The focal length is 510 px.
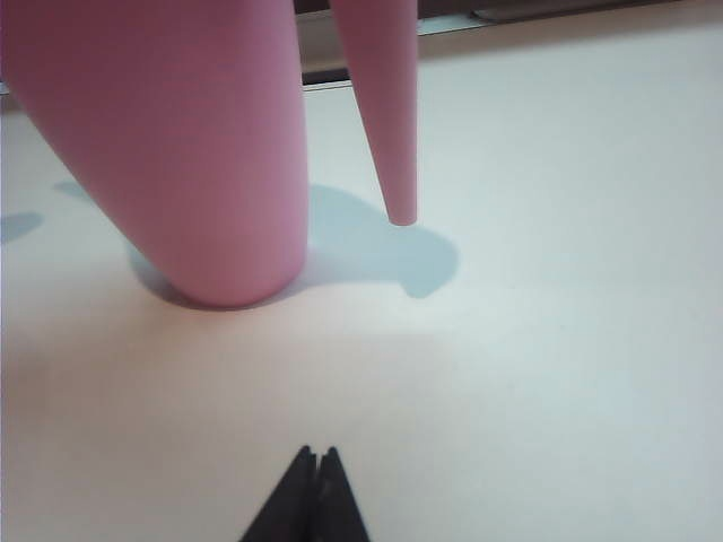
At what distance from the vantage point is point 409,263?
284 mm

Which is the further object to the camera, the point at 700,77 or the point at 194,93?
the point at 700,77

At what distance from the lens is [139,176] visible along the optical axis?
20.3 centimetres

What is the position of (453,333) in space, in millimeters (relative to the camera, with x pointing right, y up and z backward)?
(39, -30, -236)

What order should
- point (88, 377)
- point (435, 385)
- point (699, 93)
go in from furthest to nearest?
point (699, 93) → point (88, 377) → point (435, 385)

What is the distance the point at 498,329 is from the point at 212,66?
0.159m

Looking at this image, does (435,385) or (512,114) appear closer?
(435,385)

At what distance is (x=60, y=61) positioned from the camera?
16.8 cm

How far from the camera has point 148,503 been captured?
19.6 centimetres

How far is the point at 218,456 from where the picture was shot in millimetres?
207

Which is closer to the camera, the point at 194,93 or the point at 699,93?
the point at 194,93

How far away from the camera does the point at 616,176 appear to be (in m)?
0.315

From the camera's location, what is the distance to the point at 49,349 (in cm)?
28.3

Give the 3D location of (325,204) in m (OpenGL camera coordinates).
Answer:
(-0.029, 0.044, -0.353)

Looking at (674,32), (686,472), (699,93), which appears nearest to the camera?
(686,472)

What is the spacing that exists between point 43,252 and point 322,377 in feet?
0.865

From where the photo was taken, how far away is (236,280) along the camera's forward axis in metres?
0.260

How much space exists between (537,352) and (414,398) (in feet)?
0.184

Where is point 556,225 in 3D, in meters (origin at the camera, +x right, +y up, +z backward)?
(0.105, 0.025, -0.287)

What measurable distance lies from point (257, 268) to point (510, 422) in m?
0.140

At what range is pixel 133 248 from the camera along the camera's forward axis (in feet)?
1.156

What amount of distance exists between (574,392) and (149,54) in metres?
0.194

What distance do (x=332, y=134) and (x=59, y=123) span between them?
0.278 m
